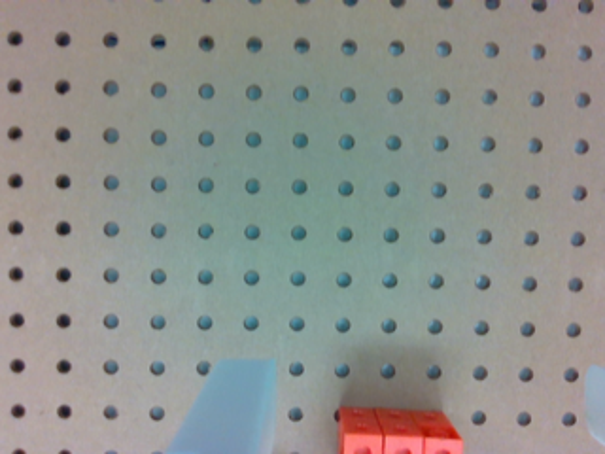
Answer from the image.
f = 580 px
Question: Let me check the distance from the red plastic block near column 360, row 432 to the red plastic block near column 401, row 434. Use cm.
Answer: 2.0

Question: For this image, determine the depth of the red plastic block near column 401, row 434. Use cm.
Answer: 28.3

